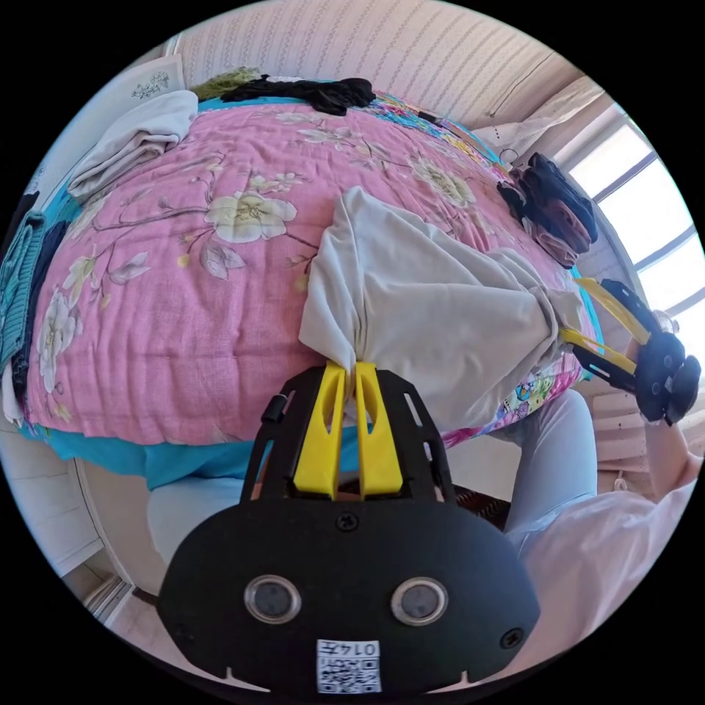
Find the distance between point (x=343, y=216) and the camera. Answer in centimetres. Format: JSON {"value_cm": 18.3}
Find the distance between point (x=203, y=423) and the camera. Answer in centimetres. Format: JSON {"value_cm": 13.3}
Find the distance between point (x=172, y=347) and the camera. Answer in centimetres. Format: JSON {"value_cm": 12.6}
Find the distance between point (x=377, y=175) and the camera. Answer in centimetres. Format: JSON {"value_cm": 25.4}
